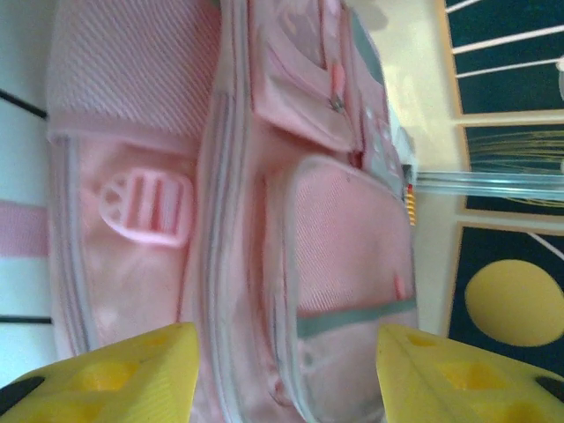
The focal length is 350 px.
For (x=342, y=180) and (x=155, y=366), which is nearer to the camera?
(x=155, y=366)

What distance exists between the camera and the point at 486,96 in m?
0.539

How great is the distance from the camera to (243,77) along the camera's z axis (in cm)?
17.1

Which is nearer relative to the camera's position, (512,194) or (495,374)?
(495,374)

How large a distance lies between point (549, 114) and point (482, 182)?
272 mm

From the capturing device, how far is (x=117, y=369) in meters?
0.071

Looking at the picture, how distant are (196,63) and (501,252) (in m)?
0.810

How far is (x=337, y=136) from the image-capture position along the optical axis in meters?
0.228

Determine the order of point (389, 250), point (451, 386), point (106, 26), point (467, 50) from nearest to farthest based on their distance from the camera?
point (451, 386), point (106, 26), point (389, 250), point (467, 50)

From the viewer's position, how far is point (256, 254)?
0.176 meters

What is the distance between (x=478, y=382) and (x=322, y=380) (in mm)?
135

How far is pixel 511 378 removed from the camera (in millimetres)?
62

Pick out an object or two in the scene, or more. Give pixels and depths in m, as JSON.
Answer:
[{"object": "silver-grey trim strip", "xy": [357, 317], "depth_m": 0.221}, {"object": "pink plastic buckle", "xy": [145, 207], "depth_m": 0.160}]

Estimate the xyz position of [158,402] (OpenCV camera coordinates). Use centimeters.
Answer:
(-2.4, 3.7, 6.7)

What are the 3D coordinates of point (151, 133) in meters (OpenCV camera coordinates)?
(-0.058, -0.036, 0.155)

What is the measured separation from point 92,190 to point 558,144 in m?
0.748

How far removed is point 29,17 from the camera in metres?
0.157

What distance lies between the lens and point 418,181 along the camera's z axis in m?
0.867
